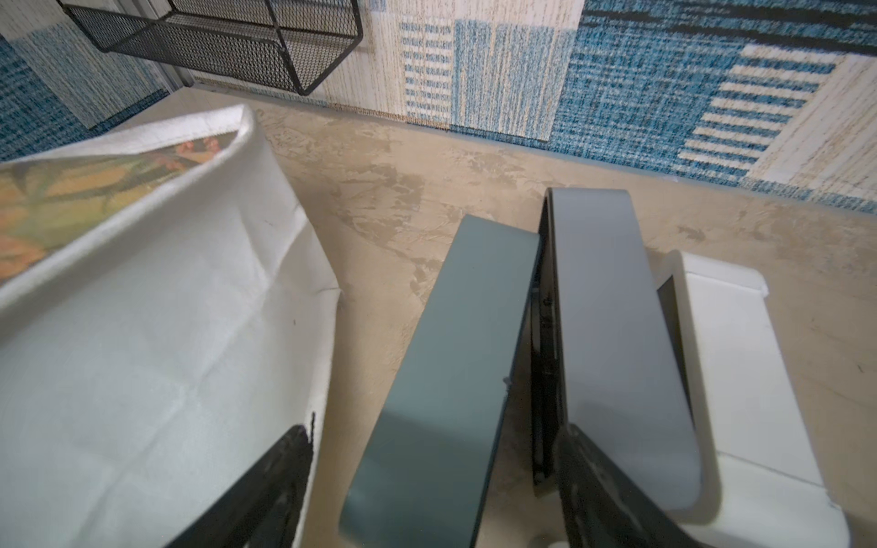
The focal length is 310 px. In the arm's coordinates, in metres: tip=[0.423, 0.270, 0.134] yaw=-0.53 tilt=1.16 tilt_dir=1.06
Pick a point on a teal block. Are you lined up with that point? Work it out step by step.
Teal block: at (451, 355)
Where the gripper would land, going straight down: (437, 454)
Offset right in the image ≈ 0.006 m
Offset up in the image ≈ 0.033 m
Image right, in the arm's axes = (cos(yaw), sin(yaw)) = (cos(-0.53), sin(-0.53)) = (0.863, -0.506)
Image up, in the arm's axes = (-sin(yaw), cos(yaw)) = (0.506, 0.863)
Move = offset right × image right + offset up × image up = 0.006 × (0.863, -0.506) + 0.033 × (0.506, 0.863) = (0.022, 0.025) m
Goal = tip + move = (0.423, 0.270) + (0.022, 0.025) = (0.445, 0.295) m
Length of the move = √(0.022² + 0.025²) = 0.033 m
Lined up (within 0.02 m)? 0.033 ≥ 0.02, so no
